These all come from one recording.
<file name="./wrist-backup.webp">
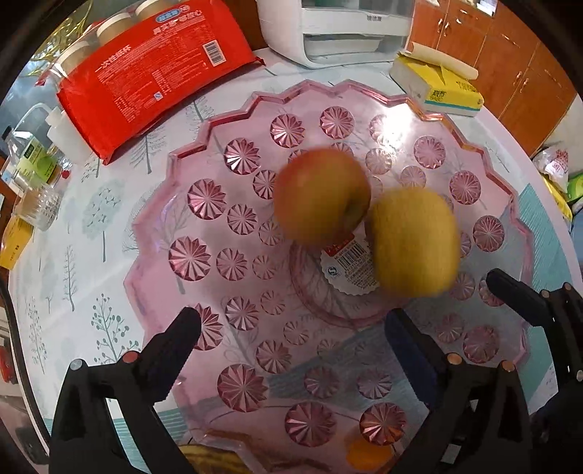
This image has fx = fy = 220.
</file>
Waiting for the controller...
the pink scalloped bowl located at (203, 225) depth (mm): 143
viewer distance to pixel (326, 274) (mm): 164
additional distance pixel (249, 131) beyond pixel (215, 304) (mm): 26
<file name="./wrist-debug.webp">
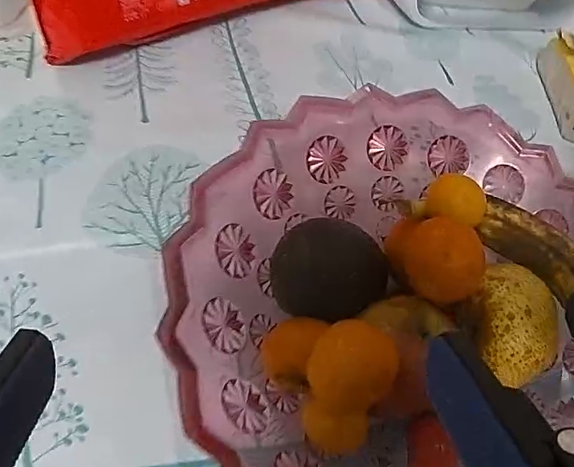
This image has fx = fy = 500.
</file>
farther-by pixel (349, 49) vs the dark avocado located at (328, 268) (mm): 179
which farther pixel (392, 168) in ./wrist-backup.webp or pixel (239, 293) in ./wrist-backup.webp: pixel (392, 168) in ./wrist-backup.webp
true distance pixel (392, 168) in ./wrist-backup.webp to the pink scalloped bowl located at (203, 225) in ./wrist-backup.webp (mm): 160
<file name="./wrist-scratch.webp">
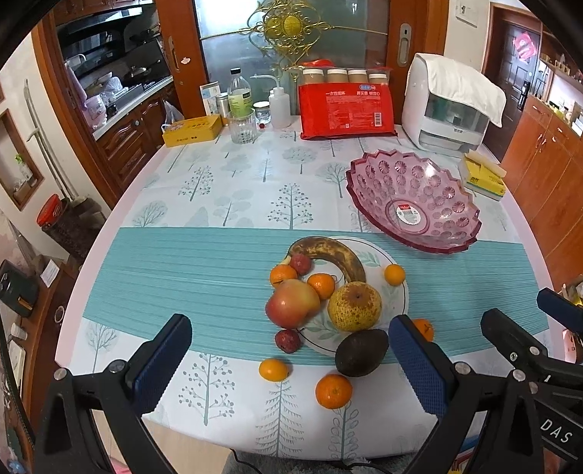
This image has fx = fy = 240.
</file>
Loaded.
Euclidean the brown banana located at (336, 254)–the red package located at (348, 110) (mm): 434
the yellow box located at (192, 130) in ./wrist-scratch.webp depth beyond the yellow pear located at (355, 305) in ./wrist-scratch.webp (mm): 361
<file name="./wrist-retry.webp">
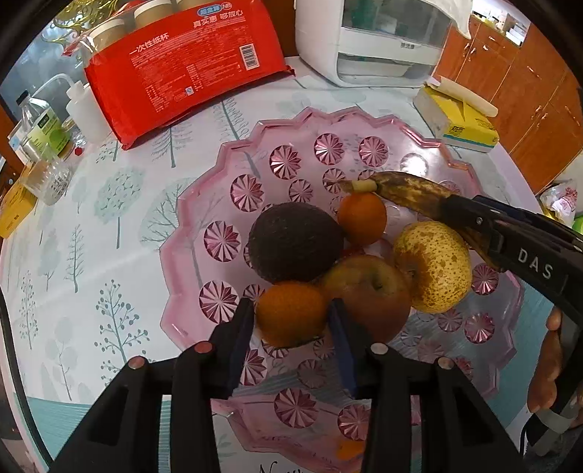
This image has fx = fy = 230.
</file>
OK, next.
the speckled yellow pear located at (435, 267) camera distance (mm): 131
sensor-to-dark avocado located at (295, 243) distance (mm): 136
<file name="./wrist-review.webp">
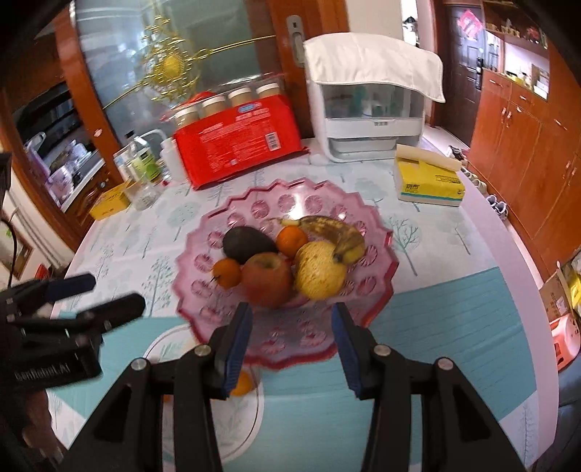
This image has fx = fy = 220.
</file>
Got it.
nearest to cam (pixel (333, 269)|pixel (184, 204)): pixel (333, 269)
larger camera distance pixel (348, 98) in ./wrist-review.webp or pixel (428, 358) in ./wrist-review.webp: pixel (348, 98) in ./wrist-review.webp
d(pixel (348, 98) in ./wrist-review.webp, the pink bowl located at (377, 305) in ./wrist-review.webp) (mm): 389
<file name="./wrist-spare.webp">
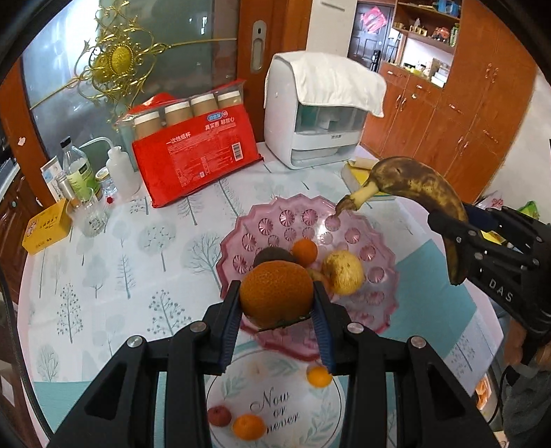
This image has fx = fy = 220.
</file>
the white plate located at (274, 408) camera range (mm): 217
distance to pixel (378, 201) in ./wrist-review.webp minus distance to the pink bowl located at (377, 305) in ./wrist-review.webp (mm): 185
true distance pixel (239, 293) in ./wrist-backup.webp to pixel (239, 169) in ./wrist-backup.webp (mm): 90
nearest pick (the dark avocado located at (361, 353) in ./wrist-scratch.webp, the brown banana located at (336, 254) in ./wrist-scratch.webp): dark avocado
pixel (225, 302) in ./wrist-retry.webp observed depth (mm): 141
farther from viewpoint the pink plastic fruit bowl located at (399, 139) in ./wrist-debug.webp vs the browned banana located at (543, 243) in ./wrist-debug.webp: pink plastic fruit bowl
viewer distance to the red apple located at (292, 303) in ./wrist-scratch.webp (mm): 275
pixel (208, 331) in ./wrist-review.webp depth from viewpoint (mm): 214
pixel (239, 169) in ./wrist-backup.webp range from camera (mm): 159
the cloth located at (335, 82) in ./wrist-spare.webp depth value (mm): 384
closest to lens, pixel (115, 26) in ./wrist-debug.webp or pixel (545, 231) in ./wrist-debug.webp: pixel (545, 231) in ./wrist-debug.webp
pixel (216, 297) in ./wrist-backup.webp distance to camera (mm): 133
